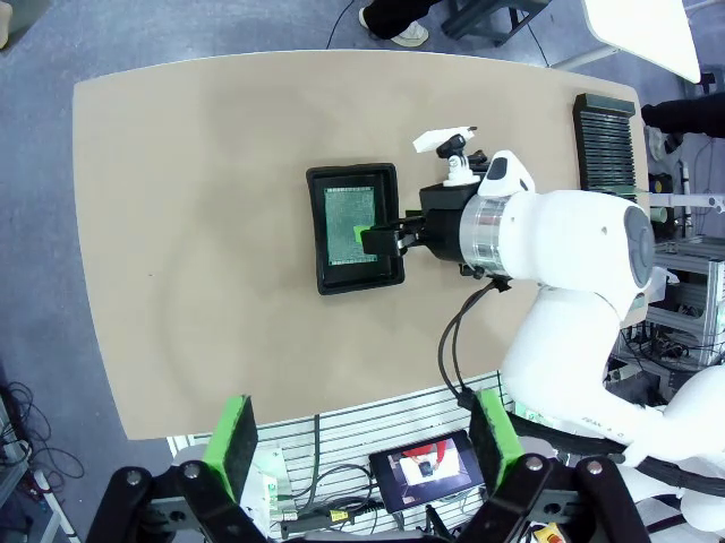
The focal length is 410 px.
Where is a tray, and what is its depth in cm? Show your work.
Pixel: (321, 242)
Endpoints: (350, 165), (363, 289)
Size in the image = sqrt((363 - 350)**2 + (289 - 165)**2) = 125 px
Real size ~ 18.9 cm
Depth = focal length * real size / size in the image = 410 * 18.9 / 125 = 62.0 cm
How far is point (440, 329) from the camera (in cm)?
71.1
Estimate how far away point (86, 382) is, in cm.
133.3
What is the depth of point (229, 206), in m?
0.581
